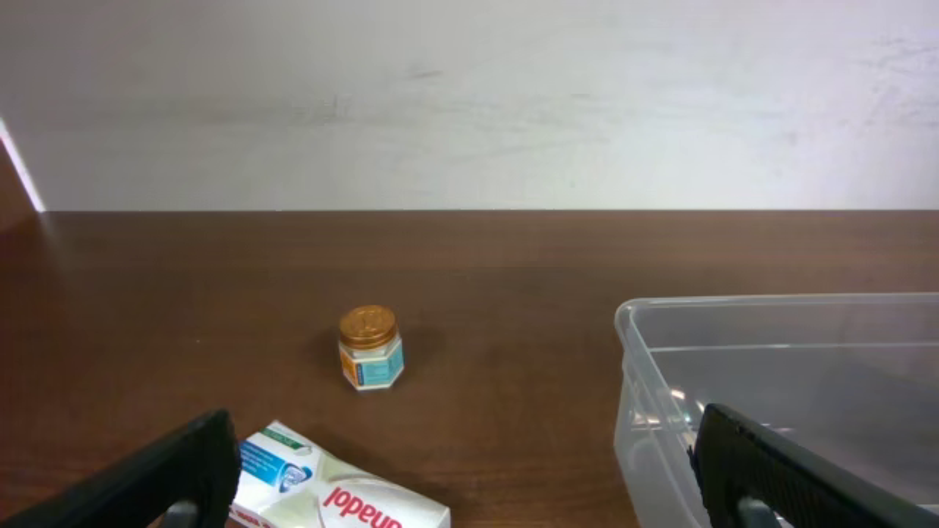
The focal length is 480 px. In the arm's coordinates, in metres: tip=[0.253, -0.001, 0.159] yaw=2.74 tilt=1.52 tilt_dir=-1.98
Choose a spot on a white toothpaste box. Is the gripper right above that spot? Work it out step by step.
White toothpaste box: pixel (304, 490)
Spot straight below the gripper: below the picture
Offset right in the picture ≈ -0.082 m
Offset up in the picture ≈ 0.087 m
Picture right, in the arm's axes = (cos(yaw), sin(yaw)) = (cos(2.74), sin(2.74)) = (-0.920, 0.391)
Picture up, in the arm's axes = (-sin(yaw), cos(yaw)) = (-0.391, -0.920)
Move = offset right × picture right + offset up × picture up = -0.082 × (-0.920, 0.391) + 0.087 × (-0.391, -0.920) = (0.041, -0.112) m
New position = tip + move = (0.253, -0.001) + (0.041, -0.112) = (0.294, -0.113) m
Length of the move = √(0.041² + (-0.112)²) = 0.119 m
Lined up (within 0.02 m)? 0.119 ≥ 0.02, so no
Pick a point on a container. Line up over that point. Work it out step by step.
Container: pixel (819, 361)
Spot straight below the gripper: below the picture
Offset right in the picture ≈ 0.214 m
Offset up in the picture ≈ 0.156 m
Picture right, in the arm's axes = (cos(yaw), sin(yaw)) = (cos(2.74), sin(2.74)) = (-0.920, 0.391)
Picture up, in the arm's axes = (-sin(yaw), cos(yaw)) = (-0.391, -0.920)
Move = offset right × picture right + offset up × picture up = 0.214 × (-0.920, 0.391) + 0.156 × (-0.391, -0.920) = (-0.258, -0.060) m
New position = tip + move = (0.253, -0.001) + (-0.258, -0.060) = (-0.005, -0.061) m
Length of the move = √((-0.258)² + (-0.060)²) = 0.265 m
Lined up to begin with (within 0.02 m)? 0.265 ≥ 0.02, so no
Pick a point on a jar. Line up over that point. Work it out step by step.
Jar: pixel (370, 338)
Spot straight below the gripper: below the picture
Offset right in the picture ≈ -0.066 m
Offset up in the picture ≈ 0.192 m
Picture right, in the arm's axes = (cos(yaw), sin(yaw)) = (cos(2.74), sin(2.74)) = (-0.920, 0.391)
Picture up, in the arm's axes = (-sin(yaw), cos(yaw)) = (-0.391, -0.920)
Move = offset right × picture right + offset up × picture up = -0.066 × (-0.920, 0.391) + 0.192 × (-0.391, -0.920) = (-0.014, -0.202) m
New position = tip + move = (0.253, -0.001) + (-0.014, -0.202) = (0.239, -0.203) m
Length of the move = √((-0.014)² + (-0.202)²) = 0.202 m
Lined up to begin with (within 0.02 m)? 0.202 ≥ 0.02, so no
